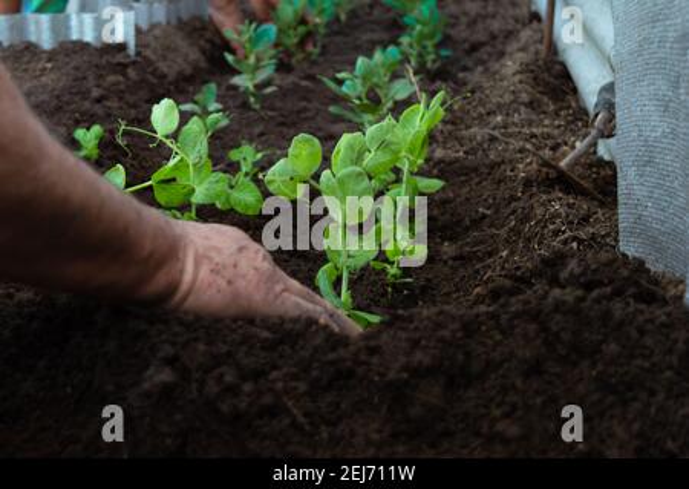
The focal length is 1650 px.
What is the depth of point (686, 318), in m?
1.351
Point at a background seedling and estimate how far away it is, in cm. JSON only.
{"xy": [190, 169], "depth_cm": 161.6}
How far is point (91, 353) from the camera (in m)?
1.313
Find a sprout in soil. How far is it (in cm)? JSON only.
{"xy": [363, 184], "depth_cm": 151.4}
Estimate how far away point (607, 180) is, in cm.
195.9
